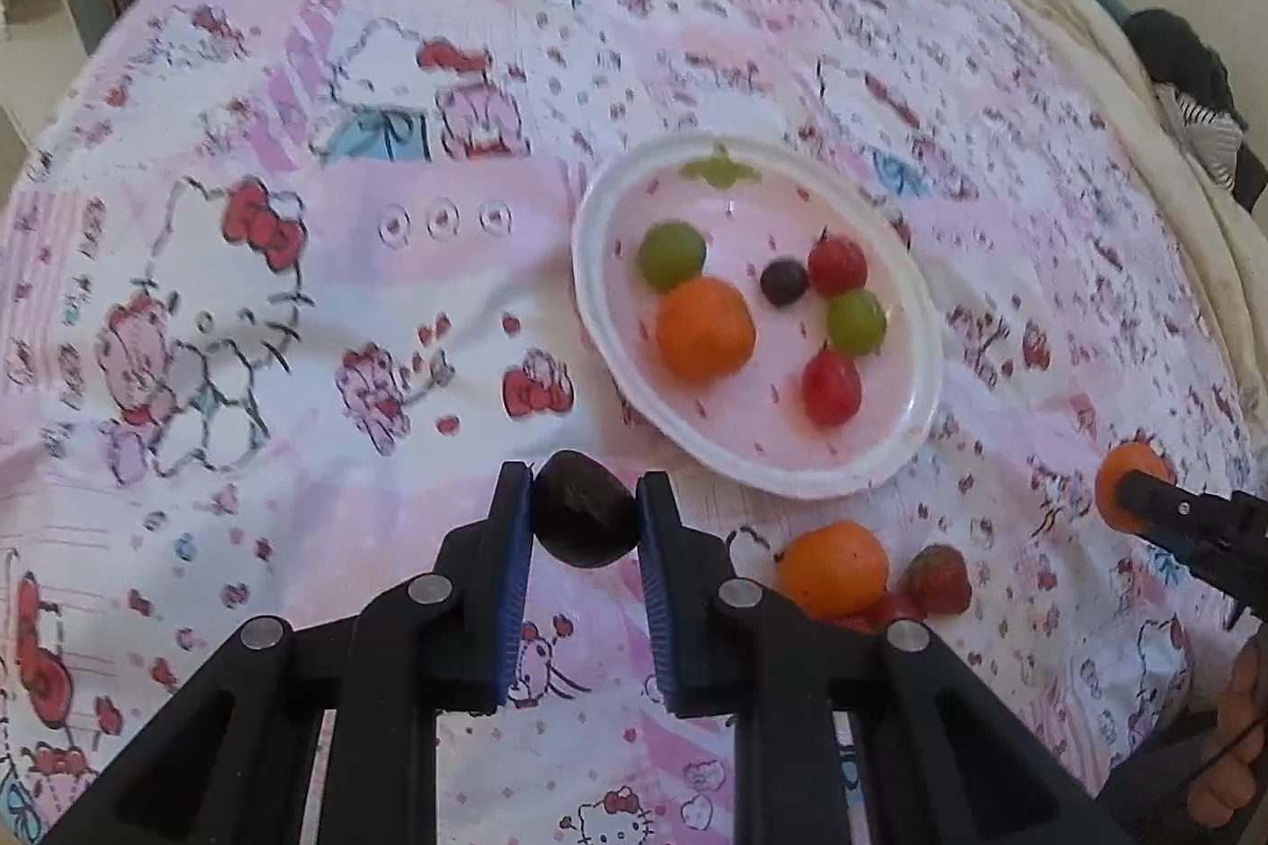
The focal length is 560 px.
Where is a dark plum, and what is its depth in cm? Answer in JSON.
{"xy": [583, 522], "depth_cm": 11.0}
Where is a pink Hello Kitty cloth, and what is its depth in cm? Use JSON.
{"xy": [306, 269], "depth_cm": 20.5}
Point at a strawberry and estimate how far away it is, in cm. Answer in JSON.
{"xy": [937, 578], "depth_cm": 18.7}
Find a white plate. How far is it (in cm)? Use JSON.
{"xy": [914, 439], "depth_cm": 22.2}
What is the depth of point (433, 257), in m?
0.229
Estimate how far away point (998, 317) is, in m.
0.279
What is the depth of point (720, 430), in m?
0.225
